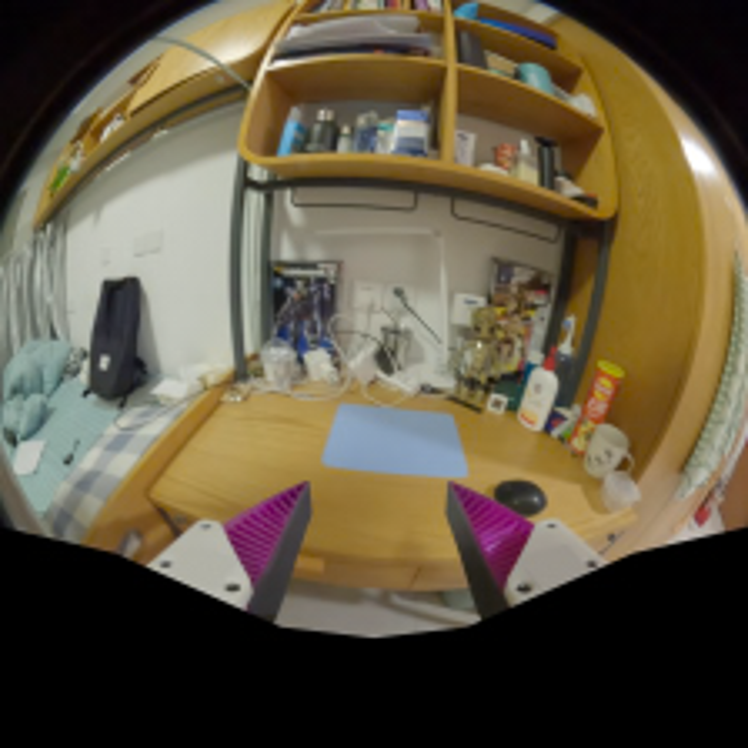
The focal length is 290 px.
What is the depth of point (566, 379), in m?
0.671
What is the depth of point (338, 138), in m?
0.476
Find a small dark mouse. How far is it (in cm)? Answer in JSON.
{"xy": [519, 502], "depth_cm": 39.3}
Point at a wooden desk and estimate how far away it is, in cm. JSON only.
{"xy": [252, 452], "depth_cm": 50.5}
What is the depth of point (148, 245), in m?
0.771
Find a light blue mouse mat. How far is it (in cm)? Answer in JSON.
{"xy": [395, 439], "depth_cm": 57.6}
